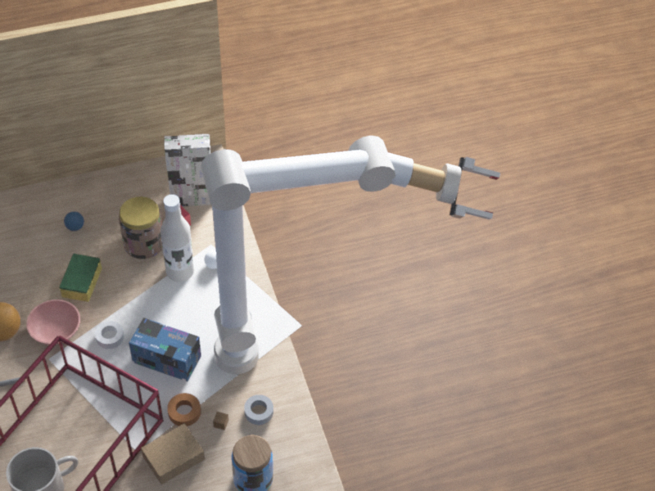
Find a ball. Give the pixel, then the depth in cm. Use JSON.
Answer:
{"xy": [74, 221], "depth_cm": 253.6}

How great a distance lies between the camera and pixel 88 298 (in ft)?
8.020

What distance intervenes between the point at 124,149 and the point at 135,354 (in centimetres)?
53.8

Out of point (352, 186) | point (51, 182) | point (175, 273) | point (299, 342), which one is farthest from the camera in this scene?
point (352, 186)

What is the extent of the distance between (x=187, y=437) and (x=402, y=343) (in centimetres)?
121.5

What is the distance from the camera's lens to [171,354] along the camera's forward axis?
2.295 m

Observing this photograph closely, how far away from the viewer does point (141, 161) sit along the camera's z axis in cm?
269.5

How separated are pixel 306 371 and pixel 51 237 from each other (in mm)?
974

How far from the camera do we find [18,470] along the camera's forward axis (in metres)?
2.182

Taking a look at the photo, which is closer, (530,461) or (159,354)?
(159,354)

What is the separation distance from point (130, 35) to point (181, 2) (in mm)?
123

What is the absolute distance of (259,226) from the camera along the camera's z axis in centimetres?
359.2

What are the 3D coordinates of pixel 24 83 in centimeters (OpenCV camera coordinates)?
(-61.7, -32.9, 241.4)

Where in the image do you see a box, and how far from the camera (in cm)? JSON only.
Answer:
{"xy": [165, 349], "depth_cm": 230.2}

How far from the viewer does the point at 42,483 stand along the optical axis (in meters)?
2.198

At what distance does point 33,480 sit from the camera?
220.1cm

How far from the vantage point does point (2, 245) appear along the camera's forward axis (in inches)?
100.00

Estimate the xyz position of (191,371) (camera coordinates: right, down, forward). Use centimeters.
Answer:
(-26.9, 25.0, 234.3)

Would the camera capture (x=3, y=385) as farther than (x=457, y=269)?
No
